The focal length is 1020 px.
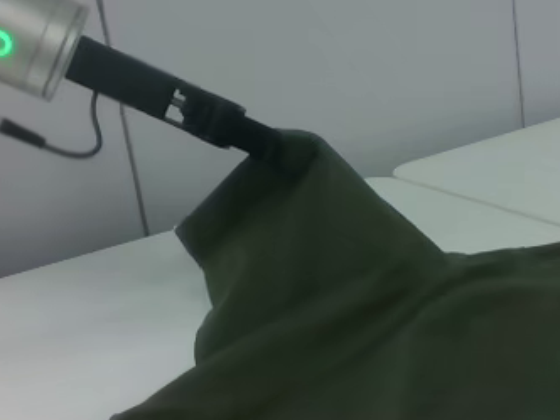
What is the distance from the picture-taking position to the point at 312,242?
1.971ft

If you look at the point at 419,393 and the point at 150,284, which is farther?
the point at 150,284

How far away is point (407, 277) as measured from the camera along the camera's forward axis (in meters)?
0.592

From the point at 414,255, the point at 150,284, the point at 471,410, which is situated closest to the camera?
the point at 471,410

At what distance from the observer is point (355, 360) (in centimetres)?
52.9

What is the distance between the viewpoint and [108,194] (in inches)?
33.35

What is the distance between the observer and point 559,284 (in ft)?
1.953

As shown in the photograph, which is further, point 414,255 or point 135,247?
point 135,247

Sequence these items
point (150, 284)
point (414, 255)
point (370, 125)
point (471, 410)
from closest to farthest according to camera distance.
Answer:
point (471, 410) → point (414, 255) → point (150, 284) → point (370, 125)

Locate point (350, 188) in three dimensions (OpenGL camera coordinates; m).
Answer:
(0.042, 0.013, -0.612)

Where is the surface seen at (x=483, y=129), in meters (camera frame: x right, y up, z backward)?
(0.199, 0.080, -0.993)

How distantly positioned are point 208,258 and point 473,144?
1.376 ft

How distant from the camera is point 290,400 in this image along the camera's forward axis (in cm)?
49.9

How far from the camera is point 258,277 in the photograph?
1.953ft

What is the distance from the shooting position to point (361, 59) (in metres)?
0.917

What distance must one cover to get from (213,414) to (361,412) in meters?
0.071

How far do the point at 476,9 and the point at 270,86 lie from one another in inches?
8.73

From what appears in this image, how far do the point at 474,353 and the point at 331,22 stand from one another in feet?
1.473

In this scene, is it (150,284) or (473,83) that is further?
(473,83)

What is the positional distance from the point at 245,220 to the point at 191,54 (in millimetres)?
259

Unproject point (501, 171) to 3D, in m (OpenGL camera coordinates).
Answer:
(0.189, 0.033, -0.865)

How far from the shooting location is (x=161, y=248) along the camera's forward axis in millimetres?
800

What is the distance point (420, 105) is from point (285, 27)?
16.0cm
